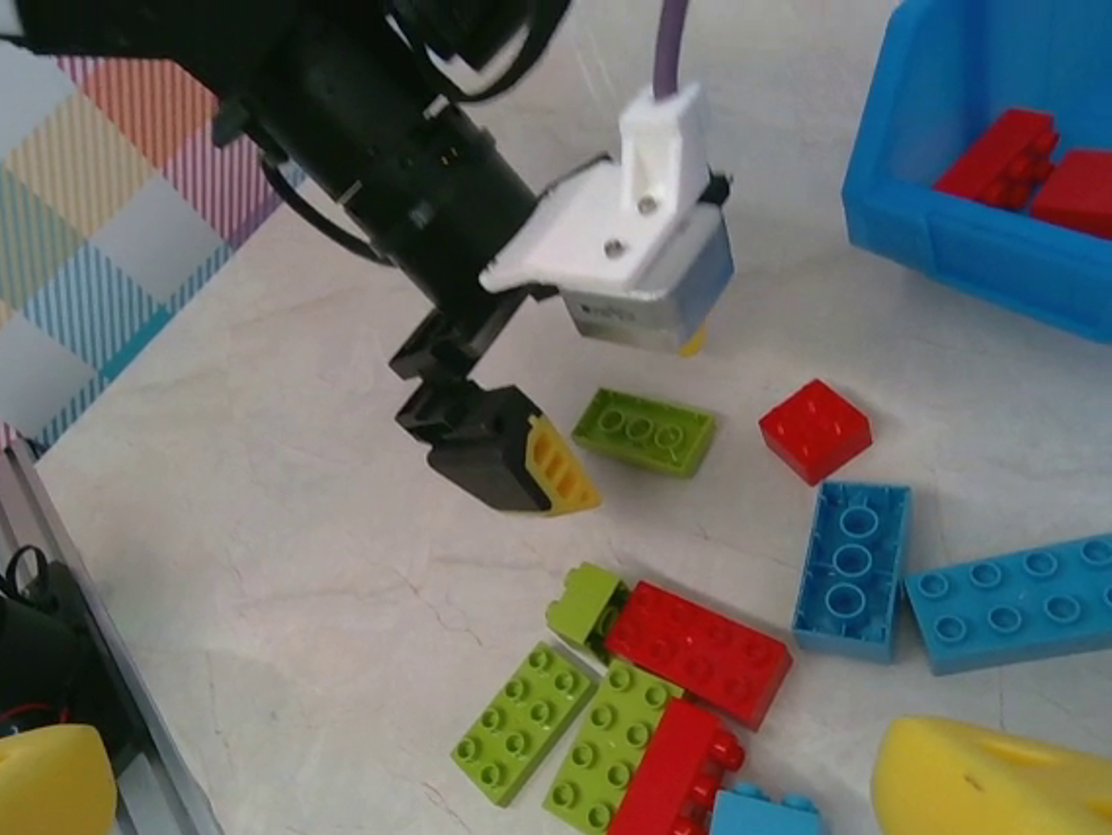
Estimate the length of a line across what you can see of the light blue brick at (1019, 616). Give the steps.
Actual size ≈ 3.4 cm
Edges: (1007, 555), (1028, 659)
Size in the image = sqrt((1028 - 1007)^2 + (659 - 555)^2) = 106 px
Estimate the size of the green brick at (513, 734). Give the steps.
Actual size ≈ 6.3 cm
Edges: (475, 783), (571, 662)
Size in the image = sqrt((571 - 475)^2 + (783 - 662)^2) = 154 px
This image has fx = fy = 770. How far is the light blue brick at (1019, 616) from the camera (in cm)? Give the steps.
Depth = focal length * actual size / size in the image = 770 * 3.4 / 106 = 24.7 cm
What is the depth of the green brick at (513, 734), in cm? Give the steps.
Depth = focal length * actual size / size in the image = 770 * 6.3 / 154 = 31.5 cm
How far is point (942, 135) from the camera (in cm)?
32.6
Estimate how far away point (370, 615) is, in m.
0.401
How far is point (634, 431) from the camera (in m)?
0.373
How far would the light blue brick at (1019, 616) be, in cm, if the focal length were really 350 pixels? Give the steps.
Depth = focal length * actual size / size in the image = 350 * 3.4 / 106 = 11.2 cm
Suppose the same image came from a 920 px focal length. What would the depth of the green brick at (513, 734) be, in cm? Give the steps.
Depth = focal length * actual size / size in the image = 920 * 6.3 / 154 = 37.6 cm
